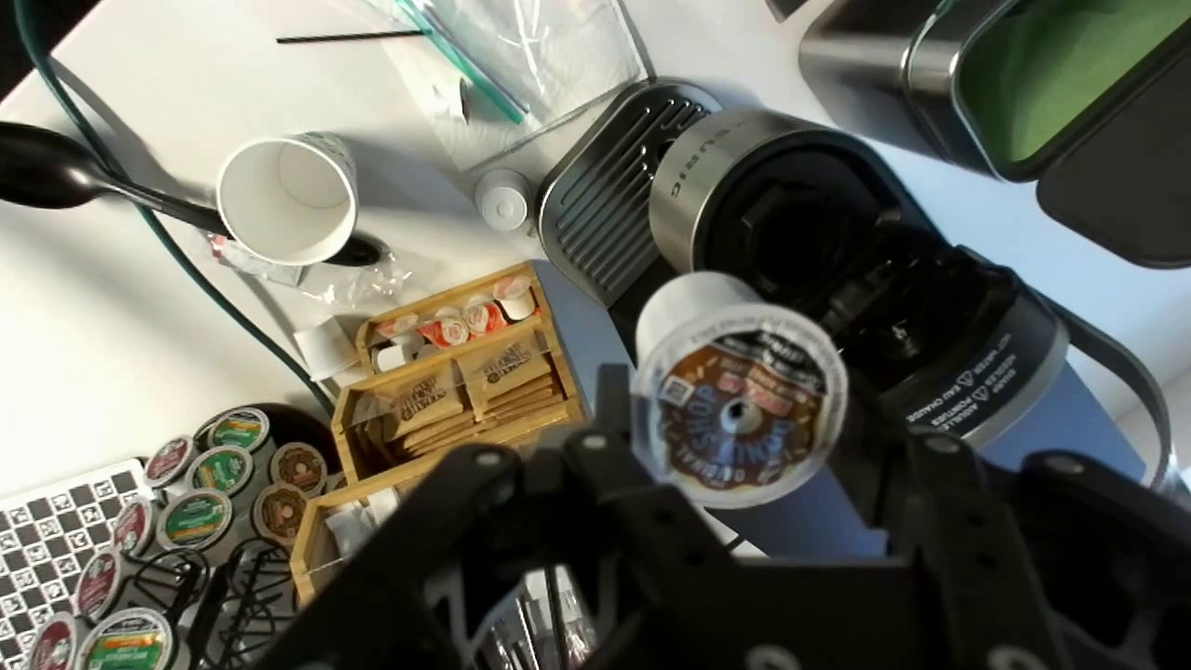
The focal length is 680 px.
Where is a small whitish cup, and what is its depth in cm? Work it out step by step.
Position in the image: (503, 201)
Edge pixels: (502, 169), (502, 232)
Apparent span = 232 − 169 = 63 px
Actual span ≈ 5.6 cm
Depth = focal length × actual span / apparent span = 680 × 5.6 / 63 = 60.4 cm
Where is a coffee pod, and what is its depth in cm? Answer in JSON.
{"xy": [741, 401], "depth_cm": 15.2}
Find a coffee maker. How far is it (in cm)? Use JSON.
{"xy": [722, 177], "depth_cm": 33.9}
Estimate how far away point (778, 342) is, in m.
0.15
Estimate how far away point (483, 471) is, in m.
0.11
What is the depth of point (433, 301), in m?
0.64
